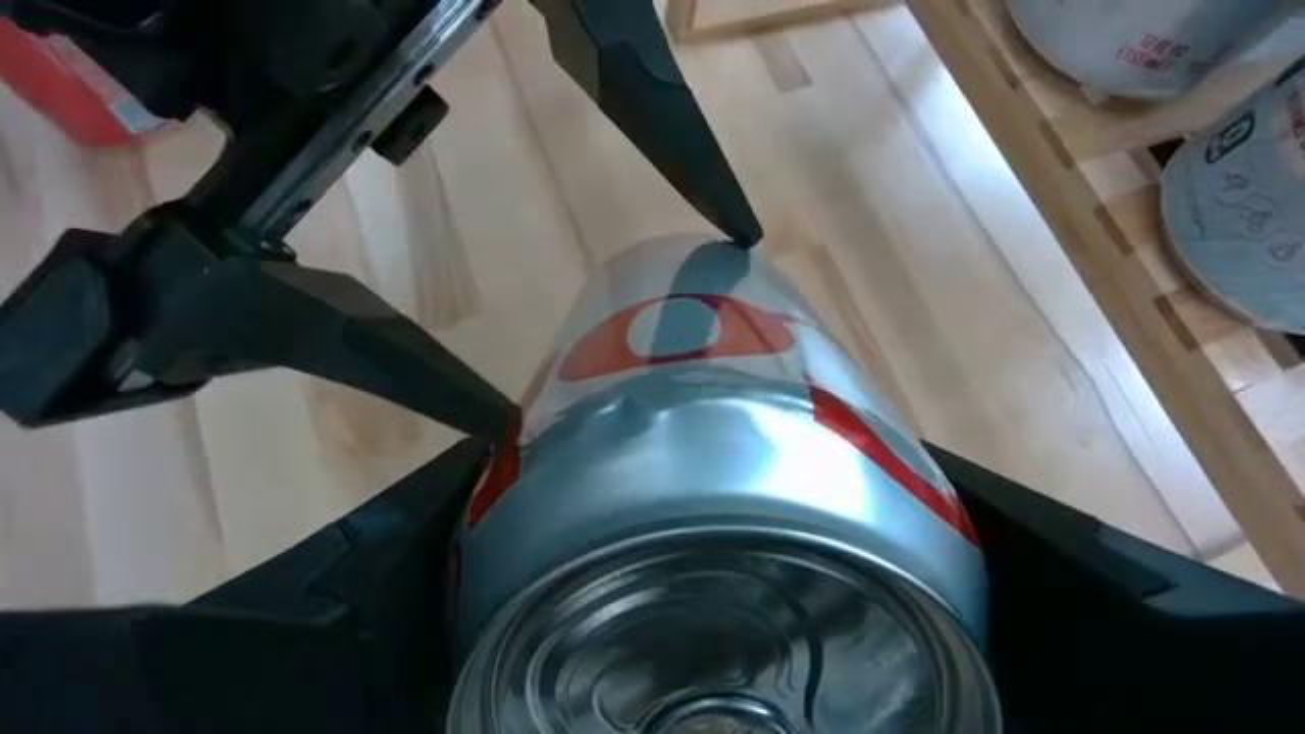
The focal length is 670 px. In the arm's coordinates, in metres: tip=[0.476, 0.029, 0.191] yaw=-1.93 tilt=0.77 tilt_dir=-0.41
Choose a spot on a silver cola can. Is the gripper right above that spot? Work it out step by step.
Silver cola can: at (722, 582)
Going straight down, the gripper lands at: (711, 473)
Gap right in the image: about -0.006 m
Gap up in the image: about -0.021 m
Image right, in the arm's axes = (cos(yaw), sin(yaw)) = (cos(-1.93), sin(-1.93)) = (-0.352, -0.936)
Image up, in the arm's axes = (-sin(yaw), cos(yaw)) = (0.936, -0.352)
Move = gap right * image right + gap up * image up = -0.006 * (-0.352, -0.936) + (-0.021) * (0.936, -0.352) = (-0.018, 0.013) m
Goal = tip + move = (0.476, 0.029) + (-0.018, 0.013) = (0.458, 0.042) m
Distance to move = sqrt((-0.018)^2 + 0.013^2) = 0.022 m
Lined up (within 0.02 m)? 0.022 >= 0.02, so no
